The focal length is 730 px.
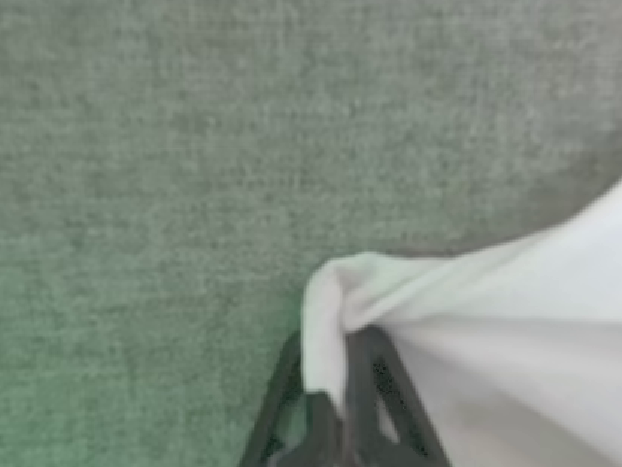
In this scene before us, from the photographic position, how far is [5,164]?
0.323ft

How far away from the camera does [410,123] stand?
0.102 m

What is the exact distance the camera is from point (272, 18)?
98 mm

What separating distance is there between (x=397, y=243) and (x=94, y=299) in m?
0.043

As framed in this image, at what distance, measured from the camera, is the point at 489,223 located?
0.345 feet

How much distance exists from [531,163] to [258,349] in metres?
0.047

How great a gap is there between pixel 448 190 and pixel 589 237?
2.0 centimetres

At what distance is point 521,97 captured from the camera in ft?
0.337

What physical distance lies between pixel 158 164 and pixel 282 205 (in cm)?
1.7

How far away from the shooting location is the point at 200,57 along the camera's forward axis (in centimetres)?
9.8

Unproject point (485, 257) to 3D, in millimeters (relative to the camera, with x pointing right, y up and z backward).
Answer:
(24, -3, -101)

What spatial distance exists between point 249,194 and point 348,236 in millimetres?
15

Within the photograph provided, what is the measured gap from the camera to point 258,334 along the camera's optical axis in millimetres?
105

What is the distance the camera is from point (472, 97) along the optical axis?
102mm

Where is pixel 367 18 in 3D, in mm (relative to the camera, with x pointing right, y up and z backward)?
(8, 29, -99)

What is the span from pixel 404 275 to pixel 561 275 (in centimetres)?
2.1

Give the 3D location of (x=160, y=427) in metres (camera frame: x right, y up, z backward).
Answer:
(-0.021, -0.028, -0.106)

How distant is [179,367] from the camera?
0.343 ft
